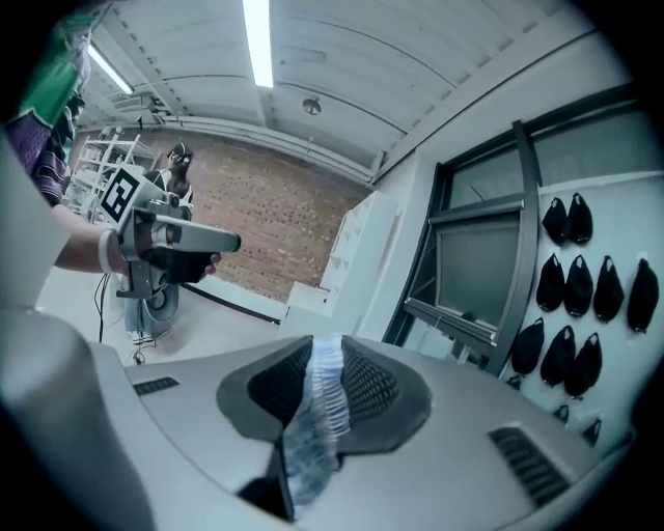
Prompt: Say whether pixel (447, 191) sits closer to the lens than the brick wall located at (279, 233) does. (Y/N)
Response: Y

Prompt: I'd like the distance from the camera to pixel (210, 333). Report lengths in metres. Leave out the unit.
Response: 1.44

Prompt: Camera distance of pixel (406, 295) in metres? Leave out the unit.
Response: 1.35

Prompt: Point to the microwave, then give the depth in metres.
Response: no microwave in view

